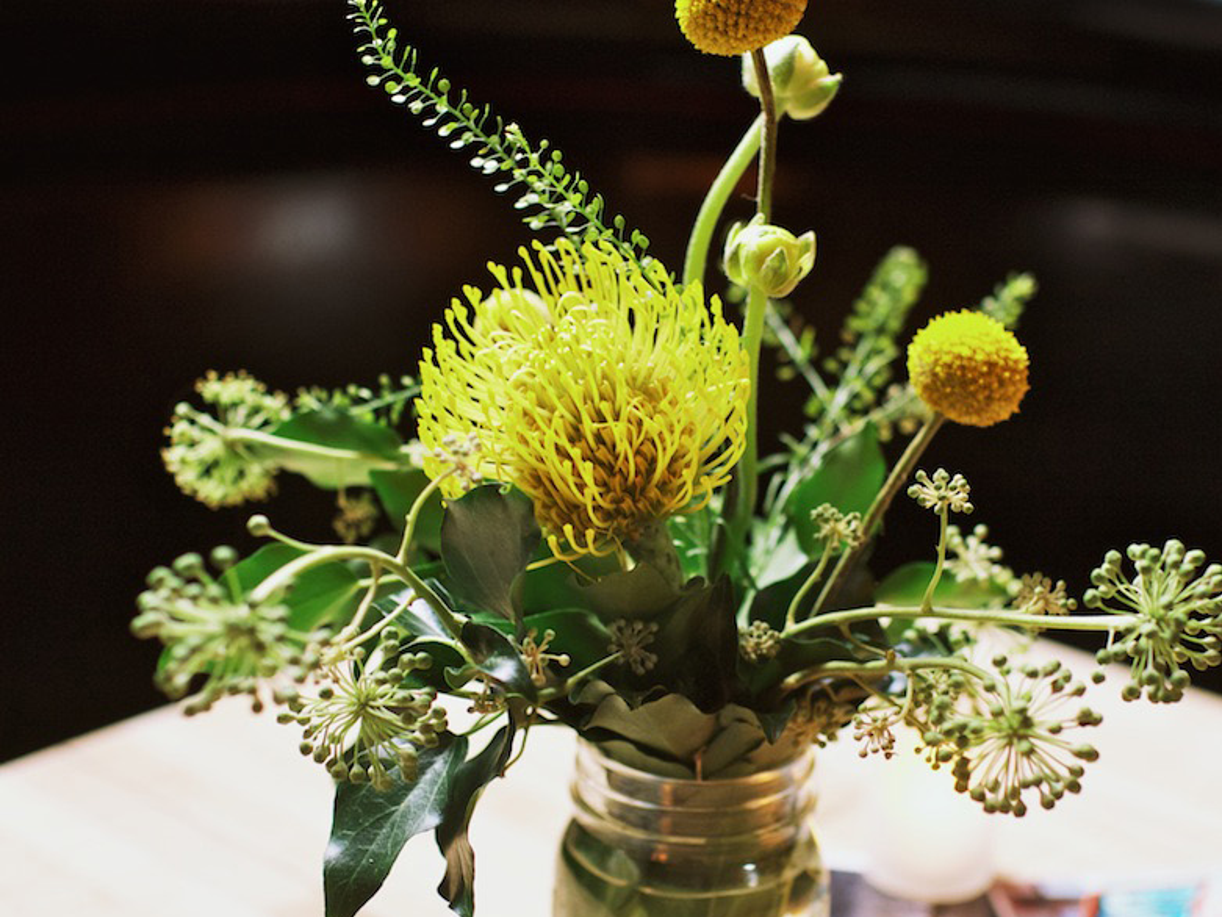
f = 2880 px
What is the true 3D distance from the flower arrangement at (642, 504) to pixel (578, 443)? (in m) 0.024
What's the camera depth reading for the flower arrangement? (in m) 0.736
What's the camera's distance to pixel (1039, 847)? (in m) 1.027
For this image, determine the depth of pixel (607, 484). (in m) 0.731
